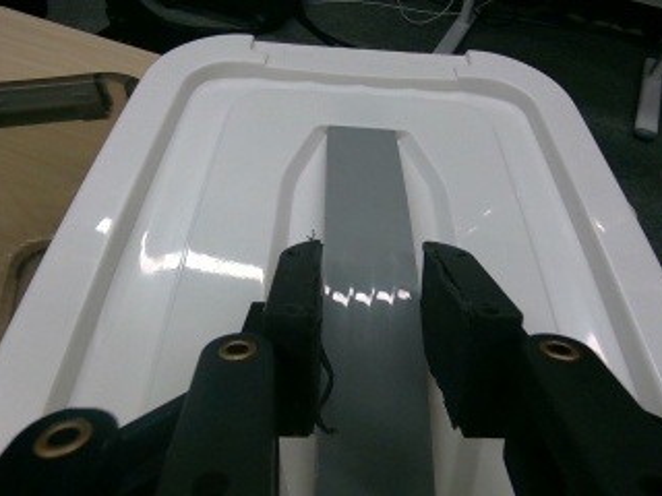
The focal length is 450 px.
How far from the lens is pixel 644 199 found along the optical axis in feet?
4.355

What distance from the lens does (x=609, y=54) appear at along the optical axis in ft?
5.951

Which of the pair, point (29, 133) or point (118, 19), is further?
point (118, 19)

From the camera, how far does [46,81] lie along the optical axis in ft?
0.937

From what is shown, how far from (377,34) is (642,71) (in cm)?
105.3

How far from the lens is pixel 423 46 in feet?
5.776

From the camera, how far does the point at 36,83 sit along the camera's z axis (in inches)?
11.14

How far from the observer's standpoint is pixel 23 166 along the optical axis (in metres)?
0.312

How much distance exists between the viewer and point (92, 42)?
0.537m

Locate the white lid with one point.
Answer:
(207, 207)

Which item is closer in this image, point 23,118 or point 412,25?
point 23,118

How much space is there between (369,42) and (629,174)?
3.407 ft

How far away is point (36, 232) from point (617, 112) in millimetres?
1813

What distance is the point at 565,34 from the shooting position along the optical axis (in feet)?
6.204

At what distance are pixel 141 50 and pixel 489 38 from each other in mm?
1682

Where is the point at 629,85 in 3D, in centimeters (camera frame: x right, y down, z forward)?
(113.4, -61.6, 168.6)

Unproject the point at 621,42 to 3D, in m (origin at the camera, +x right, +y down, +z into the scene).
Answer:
(1.232, -0.873, 1.883)
